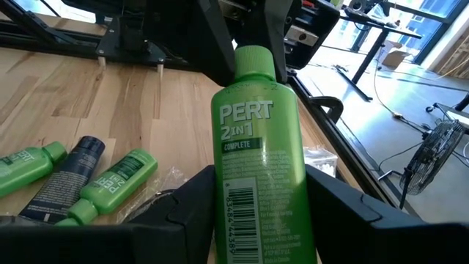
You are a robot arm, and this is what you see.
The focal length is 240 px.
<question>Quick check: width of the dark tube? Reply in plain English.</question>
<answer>The real-world width of the dark tube is close to 1.4 in.</answer>
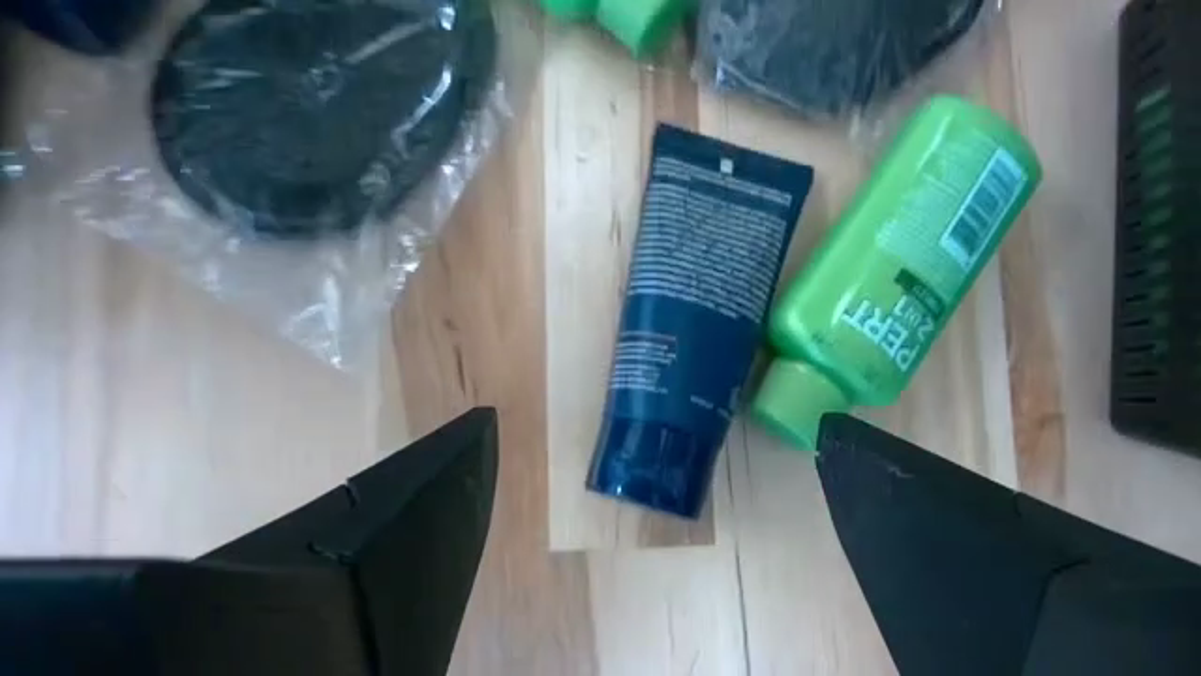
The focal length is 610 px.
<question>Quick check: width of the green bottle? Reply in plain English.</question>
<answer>The real-world width of the green bottle is close to 1.4 in.</answer>
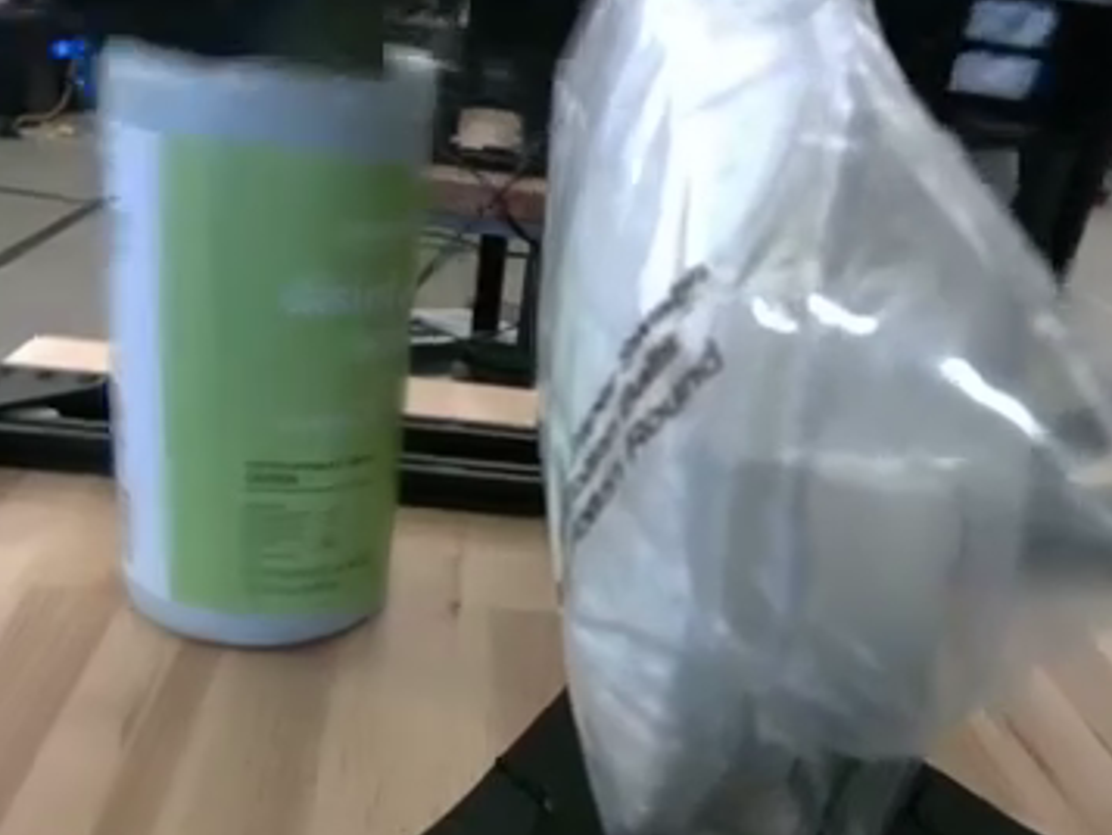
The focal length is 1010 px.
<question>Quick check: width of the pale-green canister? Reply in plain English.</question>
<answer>The real-world width of the pale-green canister is close to 4.0 in.</answer>
